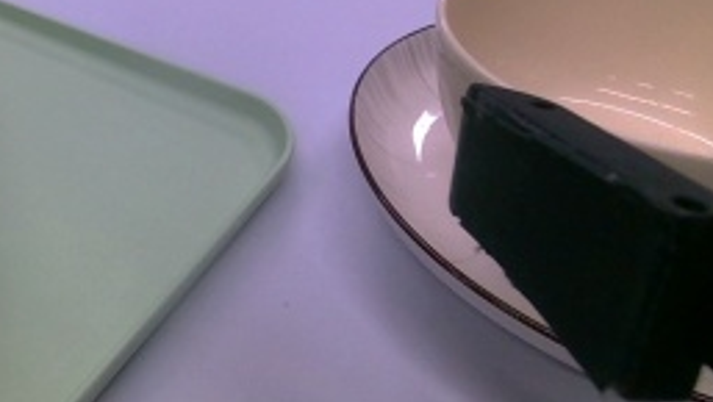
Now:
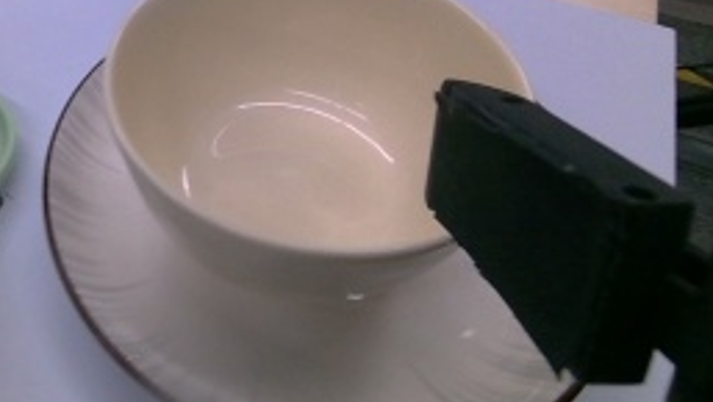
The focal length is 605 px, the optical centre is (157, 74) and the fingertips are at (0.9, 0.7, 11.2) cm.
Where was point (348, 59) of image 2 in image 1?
[654, 52]
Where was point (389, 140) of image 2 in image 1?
out of view
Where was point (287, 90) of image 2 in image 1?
[585, 86]
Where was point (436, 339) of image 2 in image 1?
out of view
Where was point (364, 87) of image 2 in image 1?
[678, 79]
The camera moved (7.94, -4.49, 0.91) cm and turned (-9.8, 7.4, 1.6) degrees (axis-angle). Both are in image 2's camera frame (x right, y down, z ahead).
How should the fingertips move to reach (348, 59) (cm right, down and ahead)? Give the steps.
Match in image 1: (654, 52)
Lens distortion: small
Without the rotation = (654, 52) rotated by (9.8, -7.4, -1.6) degrees = (542, -59)
Disparity in x = 542 - 348 = 194 px
Pixels from centre = 542 - 157 = 385 px
Depth = (focal length · move right - pixels from centre · move ahead) / disparity = (605 · 7.94 - 385 · 0.91) / 194 = (4803.7 - 350.35) / 194 = 4453.35 / 194 = 23.0 cm
Right of the camera = (x - centre x) · depth / focal length = (348 - 157) · 23.0 / 605 = 7.3 cm
Down from the camera = (y - centre y) · depth / focal length = (59 - 74) · 23.0 / 605 = -0.6 cm
From the fingertips = (right, down, depth) - fingertips = (7.3, -0.6, 23.0) - (0.9, 0.7, 11.2) = (6.4, -1.3, 11.8) cm
If I closed now, would that point be between the fingertips? no
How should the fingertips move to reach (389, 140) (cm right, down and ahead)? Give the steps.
Match in image 1: out of view, so can't triangulate
Estimated depth ≈ 21.6 cm
Right of the camera = (x - centre x) · depth / focal length = (389 - 157) · 21.6 / 605 = 8.3 cm
Down from the camera = (y - centre y) · depth / focal length = (140 - 74) · 21.6 / 605 = 2.4 cm
From the fingertips = (right, down, depth) - fingertips = (8.3, 2.4, 21.6) - (0.9, 0.7, 11.2) = (7.4, 1.7, 10.4) cm
If I closed now, would that point be between the fingertips? no
